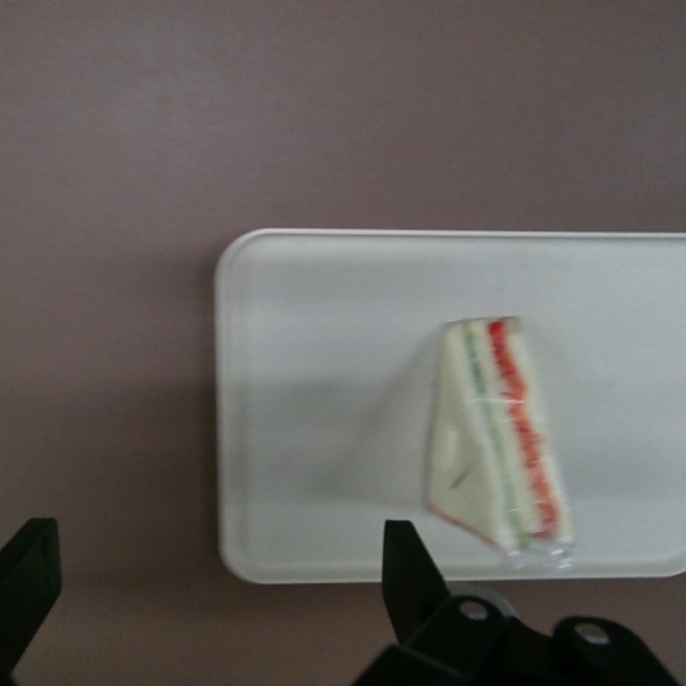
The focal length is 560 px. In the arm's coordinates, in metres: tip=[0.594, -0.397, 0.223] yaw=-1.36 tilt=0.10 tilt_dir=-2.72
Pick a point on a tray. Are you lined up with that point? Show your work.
Tray: at (330, 317)
Spot straight below the gripper: (239, 342)
Offset right in the image: about 0.061 m
Offset up in the image: about 0.016 m
Image right, in the arm's axes = (cos(yaw), sin(yaw)) = (cos(-1.36), sin(-1.36)) = (0.209, -0.978)
Image up, in the arm's axes = (-sin(yaw), cos(yaw)) = (0.978, 0.209)
Move = offset right * image right + offset up * image up = 0.061 * (0.209, -0.978) + 0.016 * (0.978, 0.209) = (0.028, -0.056) m
Goal = tip + move = (0.594, -0.397) + (0.028, -0.056) = (0.622, -0.453) m
Length of the move = sqrt(0.028^2 + (-0.056)^2) = 0.063 m
Lined up (within 0.02 m)? 0.063 >= 0.02, so no
